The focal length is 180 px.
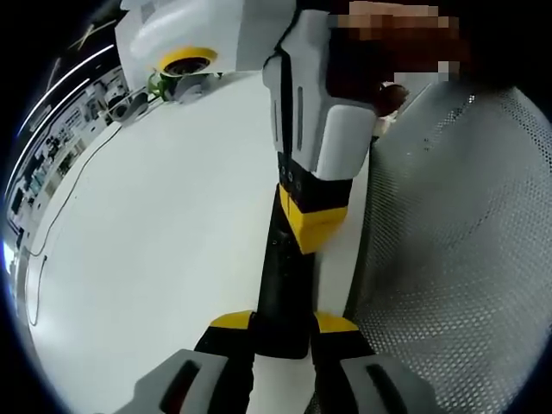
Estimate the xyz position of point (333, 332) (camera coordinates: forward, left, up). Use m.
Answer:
(0.077, -0.024, -0.055)

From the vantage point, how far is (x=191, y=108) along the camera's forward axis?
34.4 centimetres

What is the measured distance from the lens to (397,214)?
13.7cm

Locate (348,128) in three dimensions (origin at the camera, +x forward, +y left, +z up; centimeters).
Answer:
(4.8, -1.9, 2.8)

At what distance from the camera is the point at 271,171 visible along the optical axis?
202mm

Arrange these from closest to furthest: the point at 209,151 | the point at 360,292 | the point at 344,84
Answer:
the point at 344,84 → the point at 360,292 → the point at 209,151

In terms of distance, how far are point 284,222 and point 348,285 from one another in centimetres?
7.4

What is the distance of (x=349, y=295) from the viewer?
0.133m

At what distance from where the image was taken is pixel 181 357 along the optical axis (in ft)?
0.165

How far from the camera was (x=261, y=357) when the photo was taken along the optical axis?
0.351 ft

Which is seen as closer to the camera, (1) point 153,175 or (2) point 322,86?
(2) point 322,86

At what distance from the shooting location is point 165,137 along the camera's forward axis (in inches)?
10.75

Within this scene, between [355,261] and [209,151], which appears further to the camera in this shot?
[209,151]

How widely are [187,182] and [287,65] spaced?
0.185 meters

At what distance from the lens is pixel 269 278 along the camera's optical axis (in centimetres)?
13.3

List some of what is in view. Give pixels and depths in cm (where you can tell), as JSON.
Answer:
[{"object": "white table", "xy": [155, 241], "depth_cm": 15.7}, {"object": "thin cable", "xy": [59, 210]}, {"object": "slim black remote", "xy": [279, 276], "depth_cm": 13.1}]

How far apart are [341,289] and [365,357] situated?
3.16 inches
